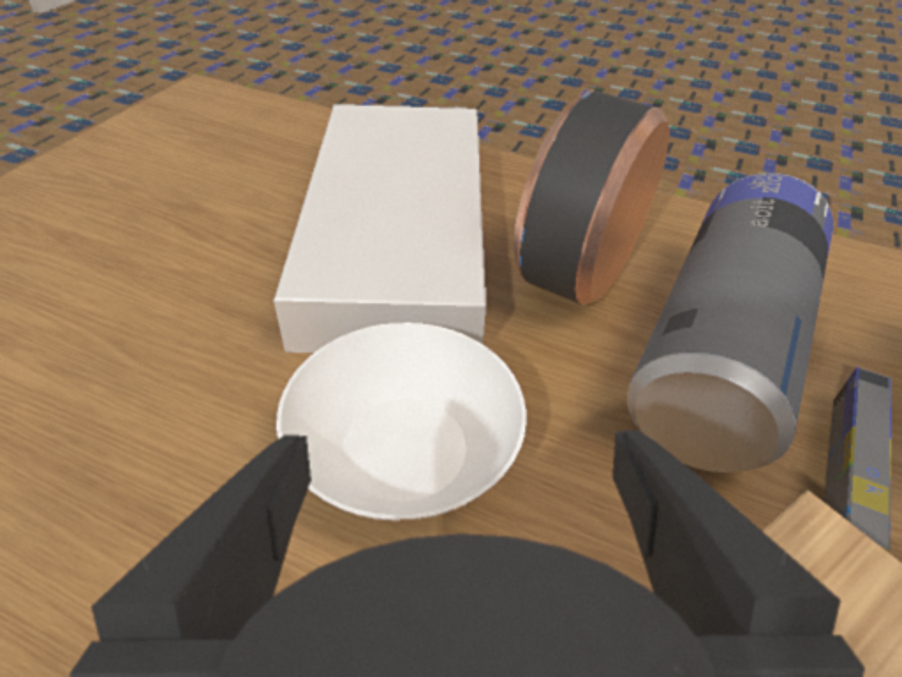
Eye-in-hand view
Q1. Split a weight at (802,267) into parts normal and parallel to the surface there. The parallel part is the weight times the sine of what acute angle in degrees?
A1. 32

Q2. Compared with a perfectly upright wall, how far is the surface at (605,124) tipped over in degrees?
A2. 74

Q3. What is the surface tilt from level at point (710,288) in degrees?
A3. 31

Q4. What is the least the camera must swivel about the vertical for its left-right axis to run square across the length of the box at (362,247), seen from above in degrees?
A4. 1

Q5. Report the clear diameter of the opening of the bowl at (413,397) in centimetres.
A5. 8.0

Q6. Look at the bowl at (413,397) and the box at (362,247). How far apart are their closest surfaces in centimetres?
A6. 0.6

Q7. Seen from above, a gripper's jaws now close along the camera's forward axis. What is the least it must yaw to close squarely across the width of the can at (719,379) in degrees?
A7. 62

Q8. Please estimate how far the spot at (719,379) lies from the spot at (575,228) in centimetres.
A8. 7.7

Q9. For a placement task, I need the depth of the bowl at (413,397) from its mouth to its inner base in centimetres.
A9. 2.2

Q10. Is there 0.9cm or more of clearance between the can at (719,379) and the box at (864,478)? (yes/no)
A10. yes

